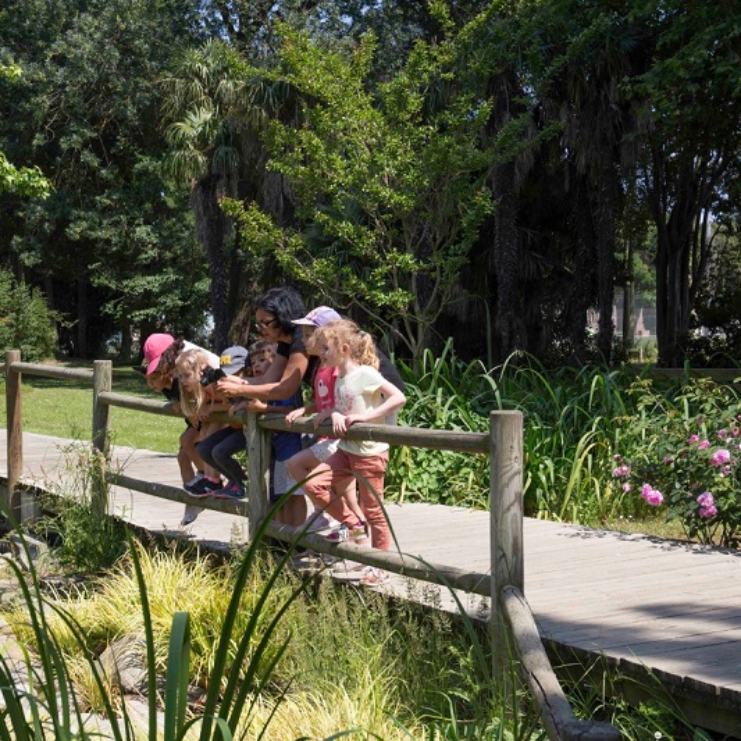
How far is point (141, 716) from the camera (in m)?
5.645
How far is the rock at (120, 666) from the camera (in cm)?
603.5
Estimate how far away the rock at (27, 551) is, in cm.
935.2
